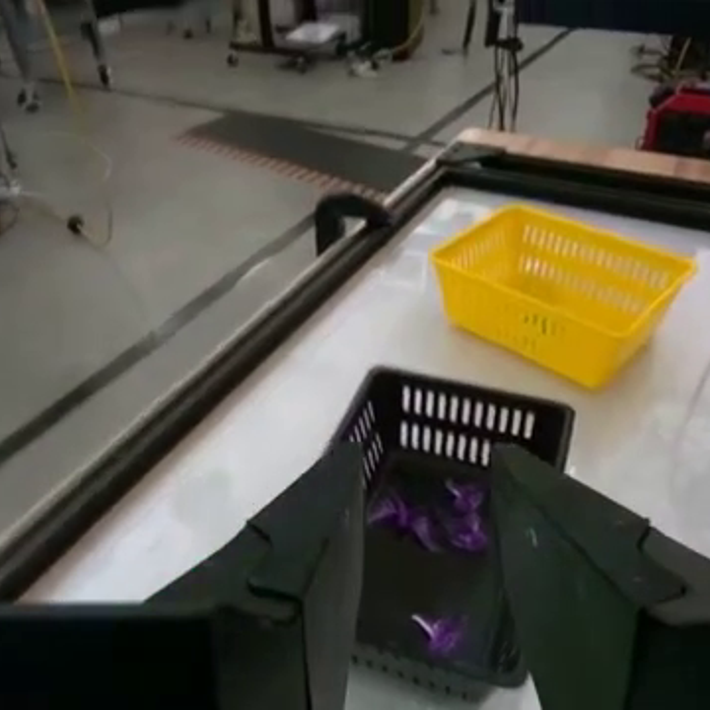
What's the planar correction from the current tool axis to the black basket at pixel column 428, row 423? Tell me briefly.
Move 0.9 inches right and 3.9 inches down.
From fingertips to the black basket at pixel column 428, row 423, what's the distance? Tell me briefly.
Close to 9.9 inches.
